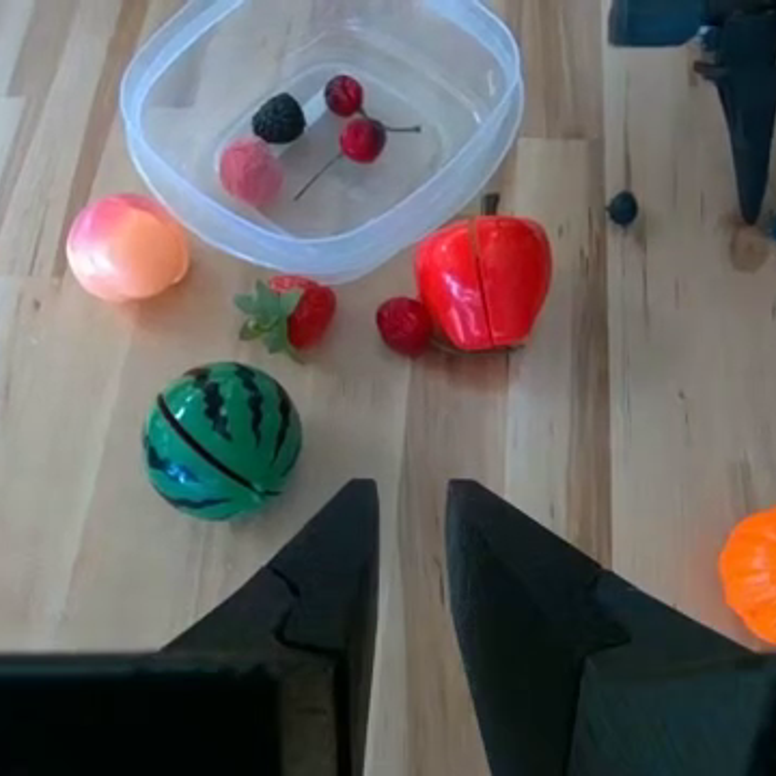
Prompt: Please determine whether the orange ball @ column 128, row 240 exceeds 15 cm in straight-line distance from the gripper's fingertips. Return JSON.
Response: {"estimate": true}

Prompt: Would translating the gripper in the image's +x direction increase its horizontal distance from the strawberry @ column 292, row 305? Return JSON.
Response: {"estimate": true}

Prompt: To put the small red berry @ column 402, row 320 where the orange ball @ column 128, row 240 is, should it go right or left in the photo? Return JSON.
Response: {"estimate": "left"}

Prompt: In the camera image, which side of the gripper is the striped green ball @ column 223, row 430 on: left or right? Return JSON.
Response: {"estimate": "left"}

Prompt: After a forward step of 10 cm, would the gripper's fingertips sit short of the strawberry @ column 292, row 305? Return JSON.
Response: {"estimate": true}

